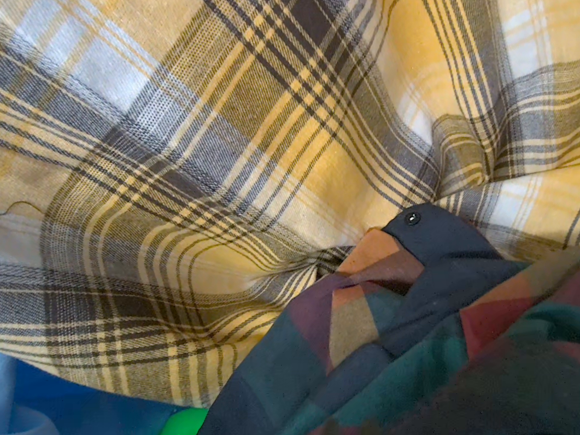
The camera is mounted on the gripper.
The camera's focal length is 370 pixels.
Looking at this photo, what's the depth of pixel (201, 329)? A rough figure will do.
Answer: ~27 cm
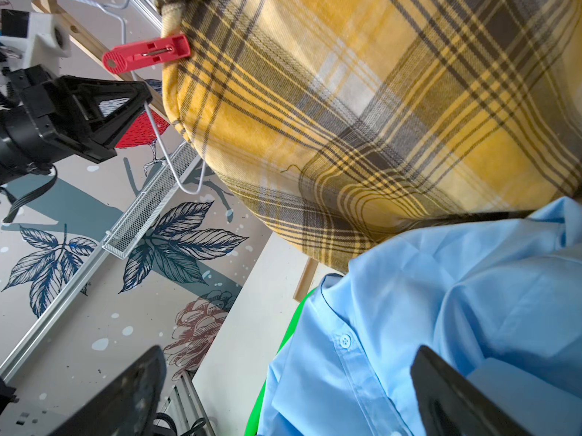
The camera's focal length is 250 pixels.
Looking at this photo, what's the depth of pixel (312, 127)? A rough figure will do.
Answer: ~22 cm
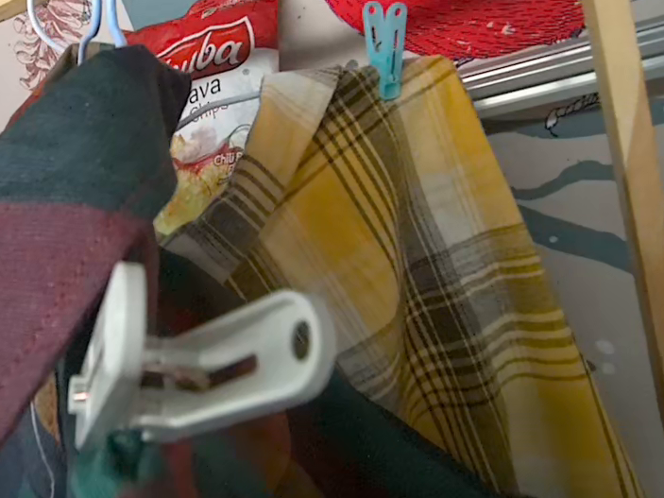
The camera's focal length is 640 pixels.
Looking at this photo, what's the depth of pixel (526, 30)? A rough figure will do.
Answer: ~59 cm
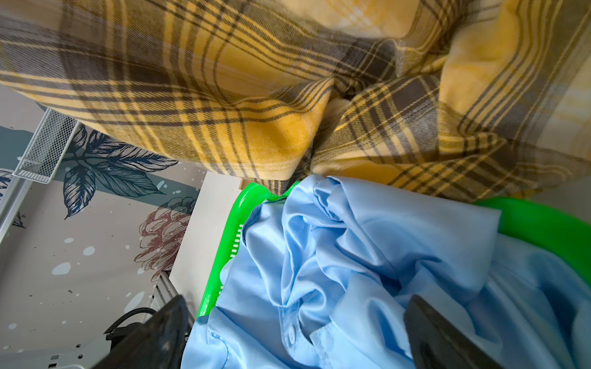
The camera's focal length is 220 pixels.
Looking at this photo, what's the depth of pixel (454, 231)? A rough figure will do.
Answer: ~13 cm
